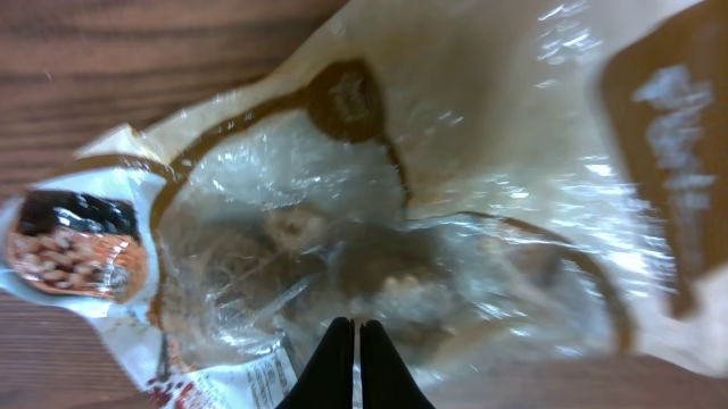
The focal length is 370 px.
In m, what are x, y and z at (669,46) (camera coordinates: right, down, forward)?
(0.080, -0.041, 0.094)

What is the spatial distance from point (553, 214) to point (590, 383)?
0.079 meters

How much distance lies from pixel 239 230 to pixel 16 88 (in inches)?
3.42

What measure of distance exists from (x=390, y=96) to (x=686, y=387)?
0.155 m

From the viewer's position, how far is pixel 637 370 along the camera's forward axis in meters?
0.137

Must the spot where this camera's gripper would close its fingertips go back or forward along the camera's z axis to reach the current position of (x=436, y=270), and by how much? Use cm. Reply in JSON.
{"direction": "forward", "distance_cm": 2.8}

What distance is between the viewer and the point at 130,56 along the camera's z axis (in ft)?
0.364

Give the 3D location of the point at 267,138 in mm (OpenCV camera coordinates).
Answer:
(-28, -20, 110)

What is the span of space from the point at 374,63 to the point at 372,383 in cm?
8.0

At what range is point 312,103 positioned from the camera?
0.107 m

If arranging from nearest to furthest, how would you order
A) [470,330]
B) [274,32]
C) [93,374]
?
[274,32]
[470,330]
[93,374]

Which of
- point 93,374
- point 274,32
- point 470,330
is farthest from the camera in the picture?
point 93,374

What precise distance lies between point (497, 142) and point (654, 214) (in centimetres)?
5.5

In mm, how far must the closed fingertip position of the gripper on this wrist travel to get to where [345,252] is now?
33

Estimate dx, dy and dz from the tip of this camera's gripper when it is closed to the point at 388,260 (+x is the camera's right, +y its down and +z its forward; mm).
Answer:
(9, -16, 28)

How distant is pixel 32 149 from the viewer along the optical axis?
0.129 m

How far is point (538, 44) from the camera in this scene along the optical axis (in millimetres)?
97

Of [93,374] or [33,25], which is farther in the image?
[93,374]

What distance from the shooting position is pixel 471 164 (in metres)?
0.110

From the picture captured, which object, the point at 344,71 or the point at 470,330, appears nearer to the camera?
the point at 344,71

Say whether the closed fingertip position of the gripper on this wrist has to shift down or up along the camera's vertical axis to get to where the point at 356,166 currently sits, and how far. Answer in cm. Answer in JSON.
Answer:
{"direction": "up", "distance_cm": 4.6}

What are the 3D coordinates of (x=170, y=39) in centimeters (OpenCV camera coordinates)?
(-5.6, -4.8, 10.8)

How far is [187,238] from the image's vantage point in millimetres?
123

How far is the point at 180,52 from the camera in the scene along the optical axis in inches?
4.29

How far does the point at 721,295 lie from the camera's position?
0.120m

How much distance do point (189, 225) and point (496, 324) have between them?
109 millimetres

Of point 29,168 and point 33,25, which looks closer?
point 33,25
